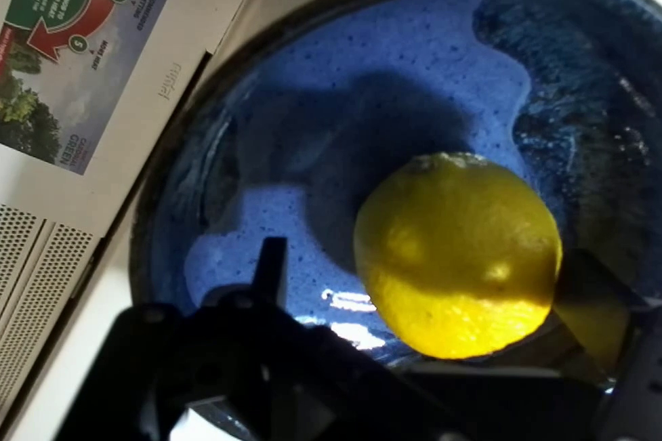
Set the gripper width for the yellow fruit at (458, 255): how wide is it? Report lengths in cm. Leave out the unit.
6.3
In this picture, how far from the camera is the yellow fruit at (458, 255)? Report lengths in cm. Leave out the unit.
14.8
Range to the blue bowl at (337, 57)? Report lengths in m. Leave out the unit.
0.154
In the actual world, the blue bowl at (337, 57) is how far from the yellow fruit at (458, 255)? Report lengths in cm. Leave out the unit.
7.1
